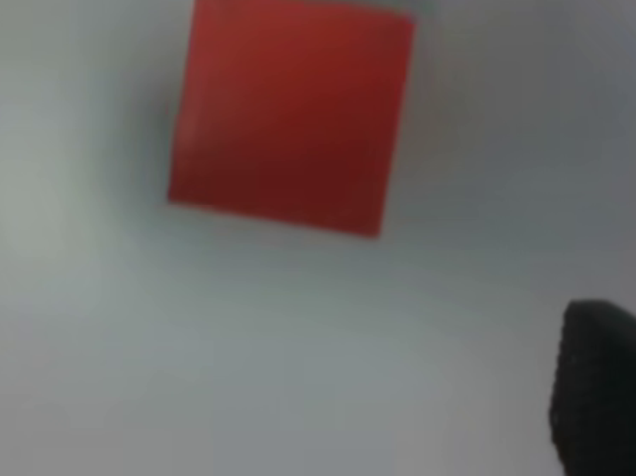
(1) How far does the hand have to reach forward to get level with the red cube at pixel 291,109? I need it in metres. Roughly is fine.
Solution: 0.04 metres
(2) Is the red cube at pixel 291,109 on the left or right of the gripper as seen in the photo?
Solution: Right
